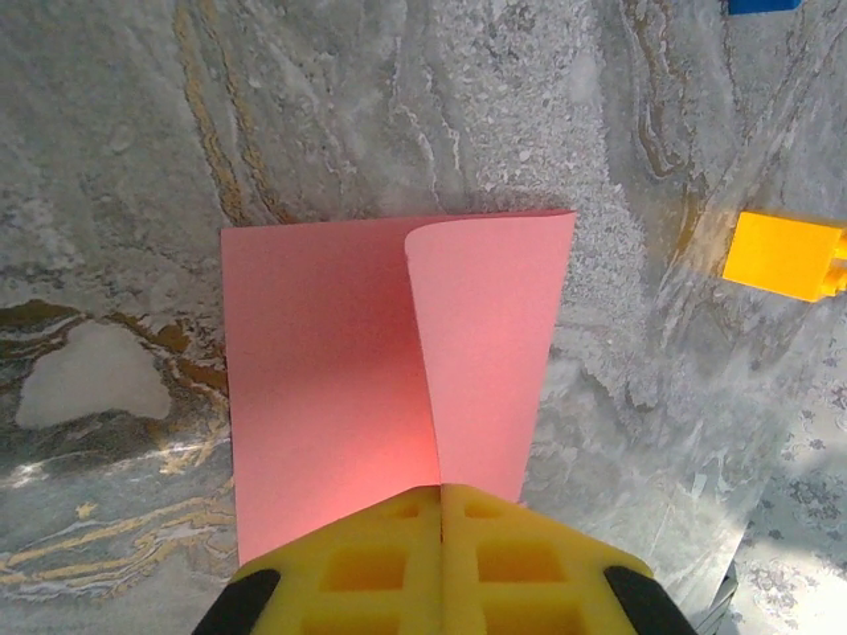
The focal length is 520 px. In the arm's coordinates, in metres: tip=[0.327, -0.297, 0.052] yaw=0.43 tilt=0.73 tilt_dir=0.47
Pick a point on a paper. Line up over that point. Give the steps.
Paper: pixel (332, 385)
Where the gripper would land: (338, 431)
Gap right in the image ≈ 0.000 m
Gap up in the image ≈ 0.012 m
Image right, in the arm's axes = (cos(yaw), sin(yaw)) = (cos(0.43), sin(0.43)) = (0.909, 0.417)
Image up, in the arm's axes = (-sin(yaw), cos(yaw)) = (-0.417, 0.909)
Move = gap right * image right + gap up * image up = 0.000 * (0.909, 0.417) + 0.012 * (-0.417, 0.909) = (-0.005, 0.011) m
Target = tip + move = (0.327, -0.297) + (-0.005, 0.011) = (0.322, -0.286) m
Distance to move = sqrt((-0.005)^2 + 0.011^2) = 0.012 m
Lined up to begin with (within 0.02 m)? 0.012 < 0.02, so yes
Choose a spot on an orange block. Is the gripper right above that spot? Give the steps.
Orange block: pixel (785, 255)
Where the gripper would land: (338, 431)
Gap right in the image ≈ 0.207 m
Gap up in the image ≈ 0.003 m
Image right, in the arm's axes = (cos(yaw), sin(yaw)) = (cos(0.43), sin(0.43)) = (0.909, 0.417)
Image up, in the arm's axes = (-sin(yaw), cos(yaw)) = (-0.417, 0.909)
Move = gap right * image right + gap up * image up = 0.207 * (0.909, 0.417) + 0.003 * (-0.417, 0.909) = (0.187, 0.089) m
Target = tip + move = (0.327, -0.297) + (0.187, 0.089) = (0.514, -0.208) m
Distance to move = sqrt(0.187^2 + 0.089^2) = 0.207 m
Lined up (within 0.02 m)? 0.207 >= 0.02, so no
